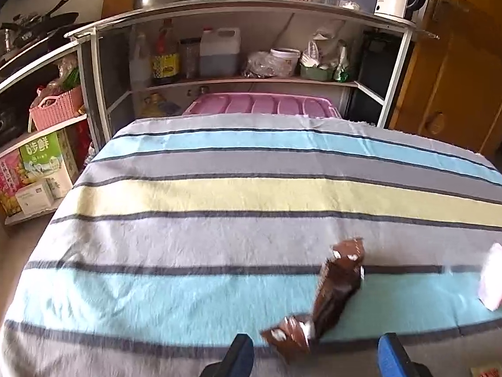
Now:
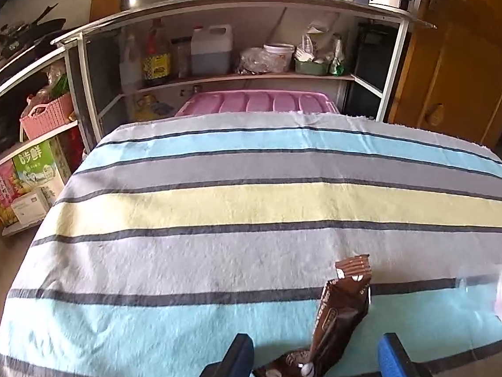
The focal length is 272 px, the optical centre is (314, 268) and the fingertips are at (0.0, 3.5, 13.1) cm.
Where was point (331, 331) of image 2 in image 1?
[329, 300]
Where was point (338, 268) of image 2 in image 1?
[336, 249]
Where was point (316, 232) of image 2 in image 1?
[319, 220]
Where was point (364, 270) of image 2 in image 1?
[358, 251]
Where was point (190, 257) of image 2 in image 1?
[207, 236]
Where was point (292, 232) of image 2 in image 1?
[297, 219]
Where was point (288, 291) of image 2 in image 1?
[294, 267]
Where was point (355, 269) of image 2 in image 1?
[350, 250]
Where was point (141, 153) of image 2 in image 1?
[158, 145]
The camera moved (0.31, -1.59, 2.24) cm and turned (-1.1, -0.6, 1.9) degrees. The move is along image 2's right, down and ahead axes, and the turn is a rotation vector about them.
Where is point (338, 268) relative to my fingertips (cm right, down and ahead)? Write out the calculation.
Match in image 1: (336, 249)
Lens distortion: small
Without the rotation = (336, 249) rotated by (1.1, 0.6, -1.9) degrees = (338, 243)
Parallax in y = 243 - 268 = -25 px
Pixels from centre = 243 - 268 = -25 px
Depth = (focal length * move down - pixels from centre * move ahead) / parallax = (272 * (-1.59) - (-25) * 2.24) / (-25) = (-432.48 - (-56)) / (-25) = -376.48 / (-25) = 15.1 cm
Right of the camera = (x - centre x) * depth / focal length = (338 - 314) * 15.1 / 272 = 1.3 cm
Down from the camera = (y - centre y) * depth / focal length = (268 - 268) * 15.1 / 272 = 0.0 cm
Offset = (right, down, depth) - fingertips = (1.3, 0.0, 15.1) - (0.0, 3.5, 13.1) = (1.3, -3.5, 2.0) cm
Between the fingers? no
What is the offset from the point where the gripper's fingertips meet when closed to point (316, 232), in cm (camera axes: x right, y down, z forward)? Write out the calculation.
Match in image 1: (319, 220)
Lens distortion: small
Without the rotation = (319, 220) rotated by (1.1, 0.6, -1.9) degrees = (320, 214)
Parallax in y = 214 - 232 = -18 px
Pixels from centre = 214 - 268 = -54 px
Depth = (focal length * move down - pixels from centre * move ahead) / parallax = (272 * (-1.59) - (-54) * 2.24) / (-18) = (-432.48 - (-120.96)) / (-18) = -311.52 / (-18) = 17.3 cm
Right of the camera = (x - centre x) * depth / focal length = (316 - 314) * 17.3 / 272 = 0.1 cm
Down from the camera = (y - centre y) * depth / focal length = (232 - 268) * 17.3 / 272 = -2.3 cm
Offset = (right, down, depth) - fingertips = (0.1, -2.3, 17.3) - (0.0, 3.5, 13.1) = (0.1, -5.8, 4.2) cm
Between the fingers? no
